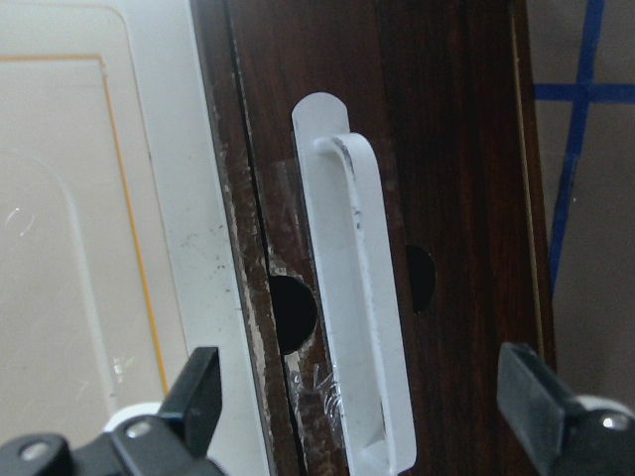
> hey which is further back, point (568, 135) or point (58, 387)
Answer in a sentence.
Point (568, 135) is the farther one.
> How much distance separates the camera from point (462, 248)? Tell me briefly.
Somewhere near 27.2 cm.
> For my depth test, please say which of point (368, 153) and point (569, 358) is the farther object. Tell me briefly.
Point (569, 358), I'd say.
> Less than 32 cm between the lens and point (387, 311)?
yes
